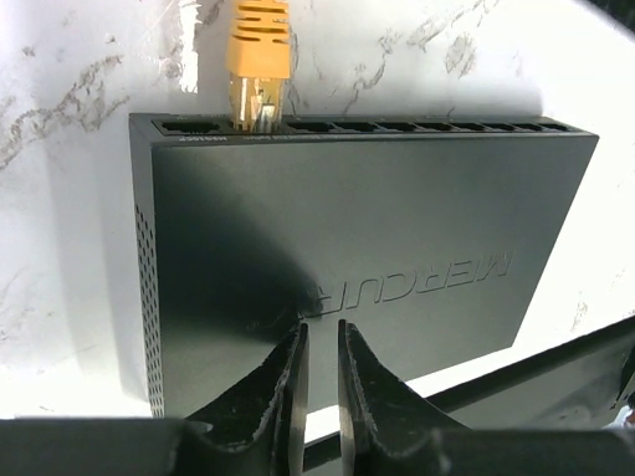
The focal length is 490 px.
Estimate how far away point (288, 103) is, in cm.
13.9
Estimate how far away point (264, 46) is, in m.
0.110
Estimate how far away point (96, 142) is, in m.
0.119
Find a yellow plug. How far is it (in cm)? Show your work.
Position in the image: (259, 50)
Opposite edges: (228, 54), (288, 54)
Apparent size = 288 - 228 = 60 px
Real size: about 1.4 cm
Distance = focal length * real size / apparent size = 490 * 1.4 / 60 = 11.4 cm
